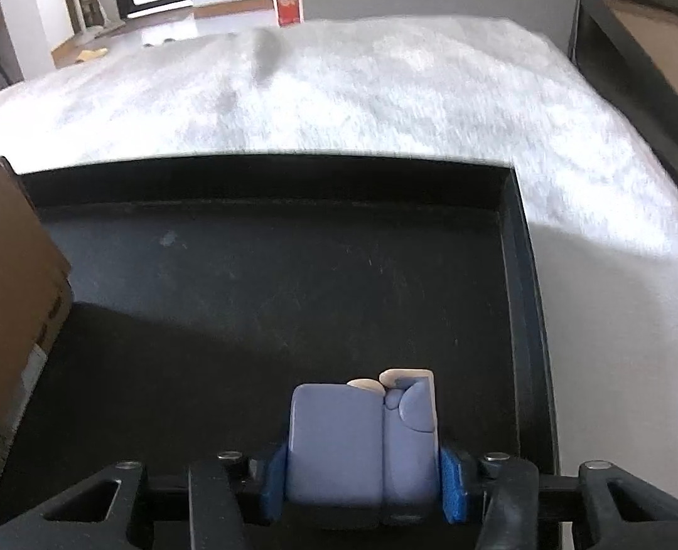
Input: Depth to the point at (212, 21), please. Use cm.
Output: 221 centimetres
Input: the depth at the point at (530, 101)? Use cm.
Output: 35 centimetres
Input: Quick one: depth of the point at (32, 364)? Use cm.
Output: 18 centimetres
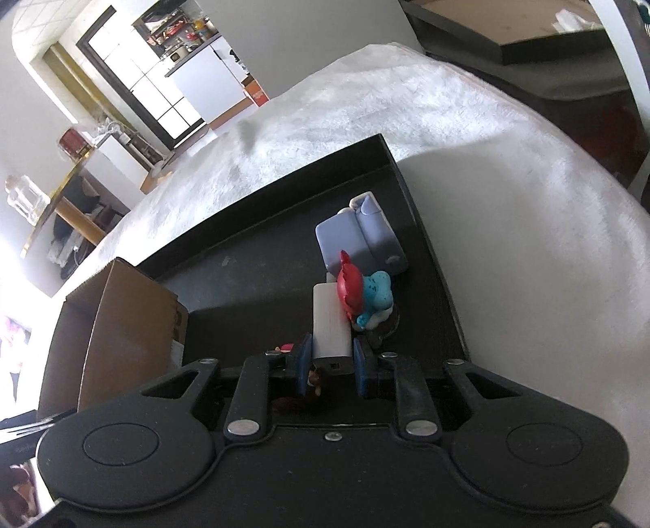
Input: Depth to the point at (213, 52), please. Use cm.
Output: 185 centimetres
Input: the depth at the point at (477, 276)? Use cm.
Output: 16 centimetres
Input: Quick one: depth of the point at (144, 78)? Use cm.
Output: 214 centimetres
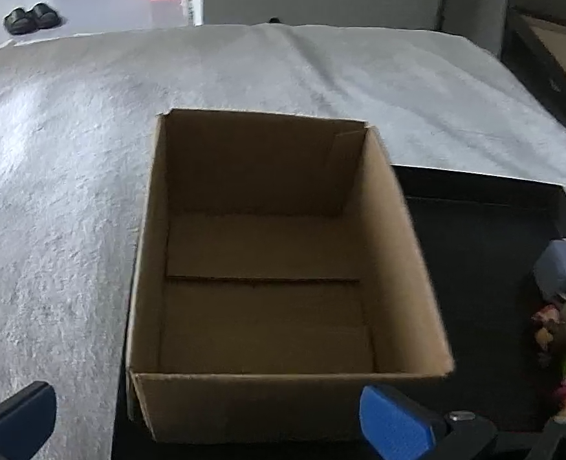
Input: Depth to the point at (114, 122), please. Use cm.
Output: 48 centimetres
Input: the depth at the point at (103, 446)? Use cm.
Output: 24 centimetres
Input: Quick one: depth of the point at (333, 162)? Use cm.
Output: 34 centimetres
